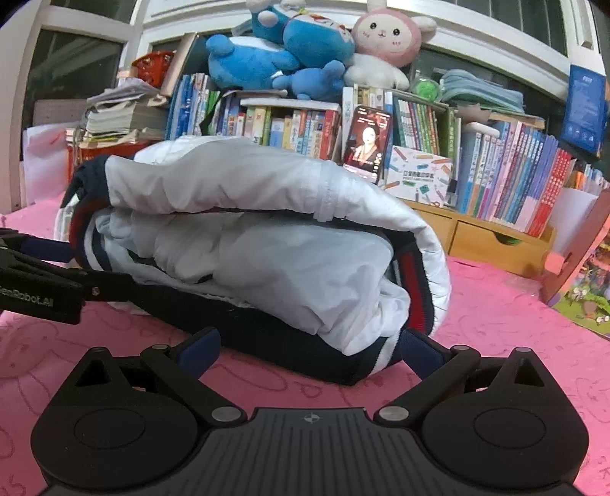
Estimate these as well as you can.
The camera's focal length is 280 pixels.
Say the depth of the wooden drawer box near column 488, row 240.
463mm
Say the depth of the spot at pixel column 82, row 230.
208mm
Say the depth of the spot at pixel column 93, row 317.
189mm
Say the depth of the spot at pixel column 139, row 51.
612mm
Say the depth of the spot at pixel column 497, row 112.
431mm
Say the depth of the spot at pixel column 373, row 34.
450mm
